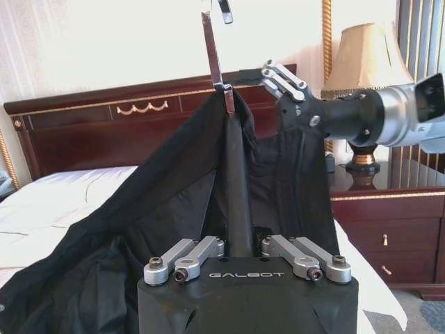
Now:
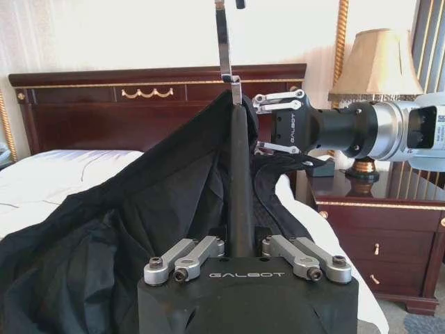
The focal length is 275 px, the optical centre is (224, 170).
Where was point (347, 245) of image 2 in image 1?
[355, 240]
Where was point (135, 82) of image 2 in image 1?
[130, 98]
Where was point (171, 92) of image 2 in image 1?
[166, 105]
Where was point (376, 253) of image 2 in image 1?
[385, 244]
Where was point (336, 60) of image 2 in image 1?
[325, 57]
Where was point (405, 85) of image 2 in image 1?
[395, 76]
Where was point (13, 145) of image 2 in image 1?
[14, 173]
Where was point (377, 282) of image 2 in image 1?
[390, 273]
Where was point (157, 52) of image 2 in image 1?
[148, 67]
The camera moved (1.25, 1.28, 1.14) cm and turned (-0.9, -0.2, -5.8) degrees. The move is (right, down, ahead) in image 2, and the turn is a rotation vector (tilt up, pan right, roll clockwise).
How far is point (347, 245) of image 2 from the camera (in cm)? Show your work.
Same point in image 1: (355, 240)
Lens distortion: small
With the camera's turn undone = (355, 240) rotated by (0.9, 0.2, 5.8) degrees = (348, 248)
Disparity in y = 248 − 245 = 3 px, too small to triangulate
Depth ≈ 130.4 cm
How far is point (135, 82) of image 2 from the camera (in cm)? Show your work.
Same point in image 1: (130, 98)
Lens distortion: small
With the camera's turn undone = (130, 98) rotated by (0.9, 0.2, 5.8) degrees = (139, 84)
Disparity in x = 139 − 135 = 4 px, too small to triangulate
Depth ≈ 173.8 cm
